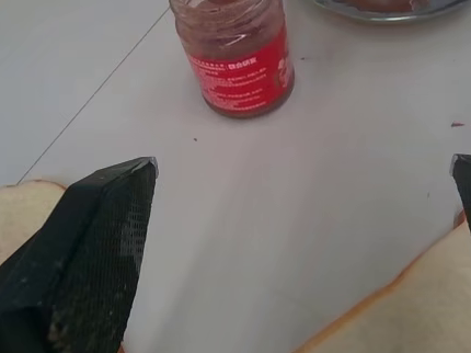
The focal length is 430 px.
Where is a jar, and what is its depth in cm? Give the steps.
Position in the image: (233, 42)
Edges: (185, 50), (284, 24)
Size in the image = √((284 − 185)² + (50 − 24)²) = 102 px
Physical size ≈ 5.3 cm
Depth = focal length × physical size ÷ size in the image = 430 × 5.3 ÷ 102 = 22.3 cm
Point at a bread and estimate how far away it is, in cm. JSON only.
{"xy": [431, 332], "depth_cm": 17.2}
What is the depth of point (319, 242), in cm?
20.6
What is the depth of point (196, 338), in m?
0.189
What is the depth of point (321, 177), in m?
0.227
